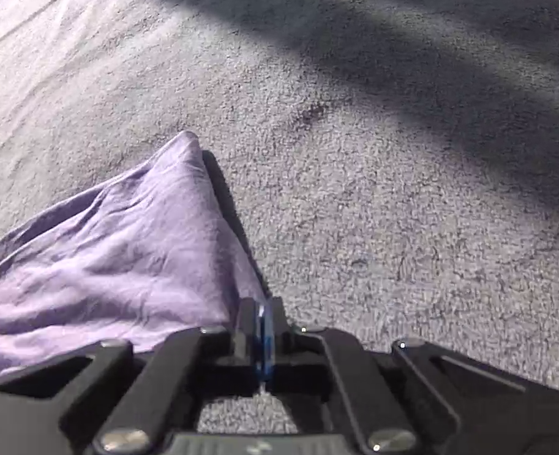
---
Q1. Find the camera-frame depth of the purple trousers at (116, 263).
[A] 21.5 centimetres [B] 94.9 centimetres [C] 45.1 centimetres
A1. A

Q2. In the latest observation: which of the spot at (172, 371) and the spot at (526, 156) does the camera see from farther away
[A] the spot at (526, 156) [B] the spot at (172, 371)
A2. A

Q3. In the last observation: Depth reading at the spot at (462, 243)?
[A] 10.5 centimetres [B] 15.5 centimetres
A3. B

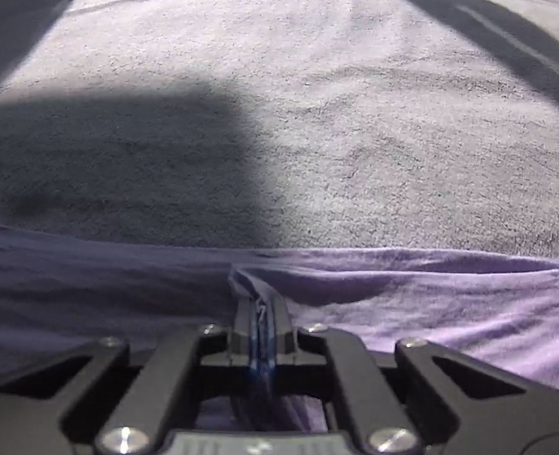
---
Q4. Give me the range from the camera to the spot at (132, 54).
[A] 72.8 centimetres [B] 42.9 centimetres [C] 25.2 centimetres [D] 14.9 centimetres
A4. B

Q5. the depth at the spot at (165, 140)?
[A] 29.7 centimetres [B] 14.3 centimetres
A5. A

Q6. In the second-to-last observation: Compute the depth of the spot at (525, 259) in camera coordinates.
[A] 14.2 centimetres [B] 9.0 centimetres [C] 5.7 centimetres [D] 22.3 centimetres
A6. A

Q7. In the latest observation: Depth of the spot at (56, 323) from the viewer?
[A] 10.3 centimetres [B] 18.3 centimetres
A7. B

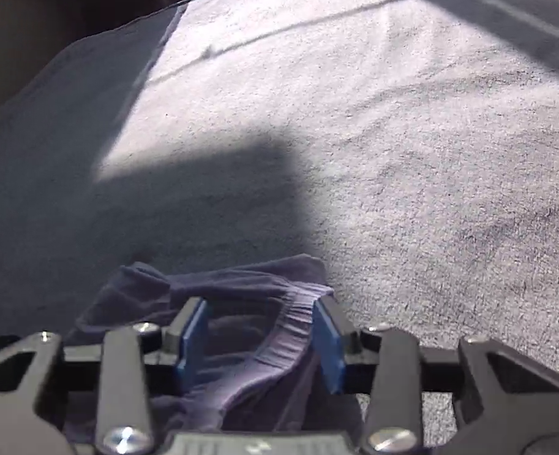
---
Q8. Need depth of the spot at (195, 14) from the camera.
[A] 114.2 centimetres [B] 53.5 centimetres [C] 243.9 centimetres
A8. A

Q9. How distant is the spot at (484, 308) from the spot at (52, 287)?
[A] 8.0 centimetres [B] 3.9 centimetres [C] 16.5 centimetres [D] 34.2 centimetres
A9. D

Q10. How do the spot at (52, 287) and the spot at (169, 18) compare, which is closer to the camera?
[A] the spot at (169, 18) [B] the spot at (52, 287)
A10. B

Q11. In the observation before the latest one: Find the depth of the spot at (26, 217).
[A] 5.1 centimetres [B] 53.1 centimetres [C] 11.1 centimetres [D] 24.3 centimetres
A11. D

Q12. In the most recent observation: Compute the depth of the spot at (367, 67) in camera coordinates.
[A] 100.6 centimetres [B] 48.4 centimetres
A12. B

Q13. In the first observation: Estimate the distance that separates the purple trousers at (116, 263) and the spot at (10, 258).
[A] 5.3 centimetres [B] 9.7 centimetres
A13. B

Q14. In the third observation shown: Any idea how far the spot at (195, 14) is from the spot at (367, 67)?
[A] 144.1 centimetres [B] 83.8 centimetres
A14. B

